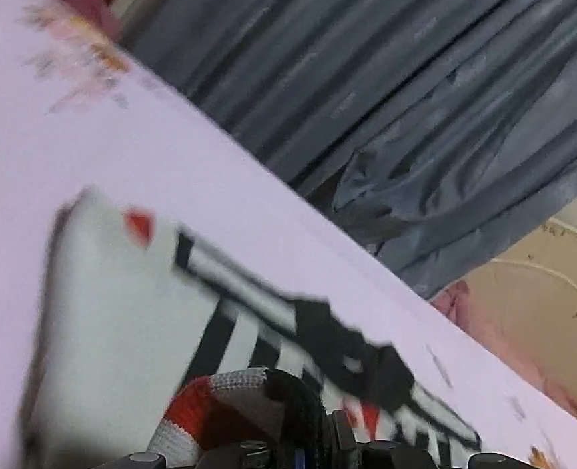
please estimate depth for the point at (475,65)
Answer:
roughly 143.8 cm
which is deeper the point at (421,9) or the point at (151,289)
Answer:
the point at (421,9)
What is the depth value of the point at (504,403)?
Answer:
roughly 61.0 cm
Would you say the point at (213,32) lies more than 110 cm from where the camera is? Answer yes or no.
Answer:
yes
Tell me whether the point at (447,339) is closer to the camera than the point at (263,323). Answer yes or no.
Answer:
no
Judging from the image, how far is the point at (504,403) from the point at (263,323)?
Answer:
roughly 45.0 cm
